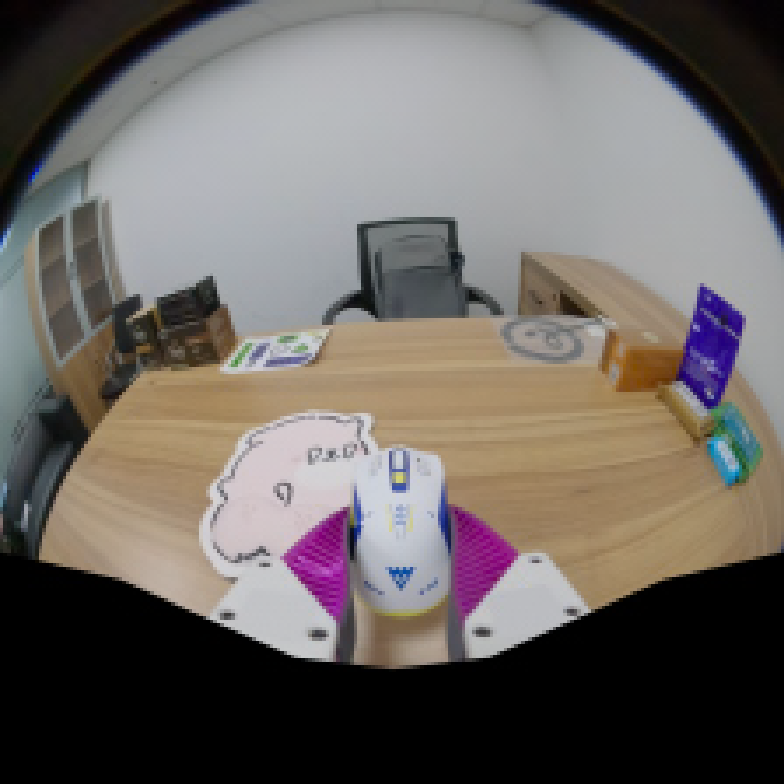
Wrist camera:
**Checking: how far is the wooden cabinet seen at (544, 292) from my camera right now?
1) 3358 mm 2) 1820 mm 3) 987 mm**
3

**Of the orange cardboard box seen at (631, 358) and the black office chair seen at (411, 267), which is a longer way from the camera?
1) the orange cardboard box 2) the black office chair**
2

